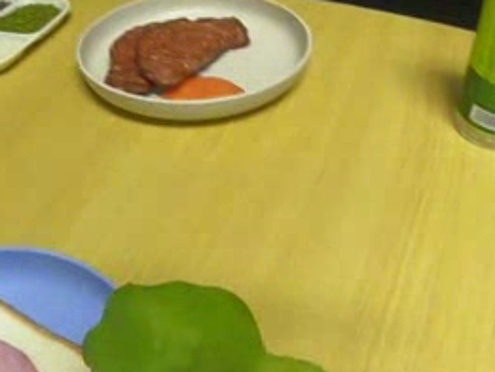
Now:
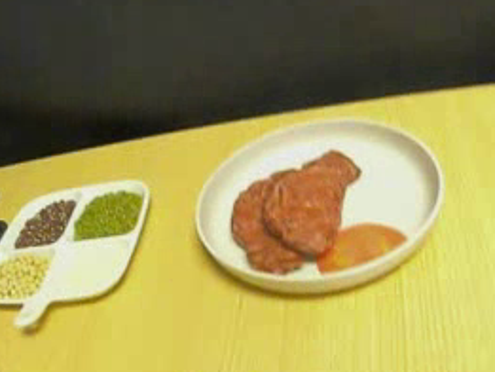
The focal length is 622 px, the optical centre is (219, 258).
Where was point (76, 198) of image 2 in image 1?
[13, 1]
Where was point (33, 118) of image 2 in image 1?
out of view
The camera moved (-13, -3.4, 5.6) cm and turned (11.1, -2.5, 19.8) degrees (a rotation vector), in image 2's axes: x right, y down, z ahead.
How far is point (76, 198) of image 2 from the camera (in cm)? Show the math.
Match in image 1: (13, 1)
Lens distortion: too large to triangulate
Depth by eye ≈ 57.9 cm
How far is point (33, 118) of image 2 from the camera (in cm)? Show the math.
Match in image 1: out of view, so can't triangulate
Depth by eye ≈ 69.2 cm
